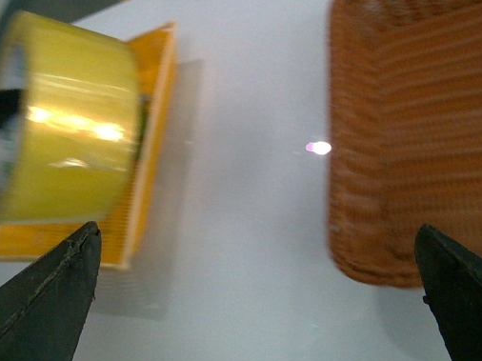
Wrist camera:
How much left-right adjustment before the fingers are lined up with the brown wicker basket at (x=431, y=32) in centimetres? No need to be exact. 22 centimetres to the right
How much left-right adjustment before the fingers are lined up with the tape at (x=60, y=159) in centimetres? No need to be exact. 8 centimetres to the left
what's the forward distance to the brown wicker basket from the fingertips along the gripper's pointing direction
(Unit: centimetres) No need to be exact. 36 centimetres
In the direction the gripper is pointing, how far off is the tape in centimetres? No need to be exact. 6 centimetres
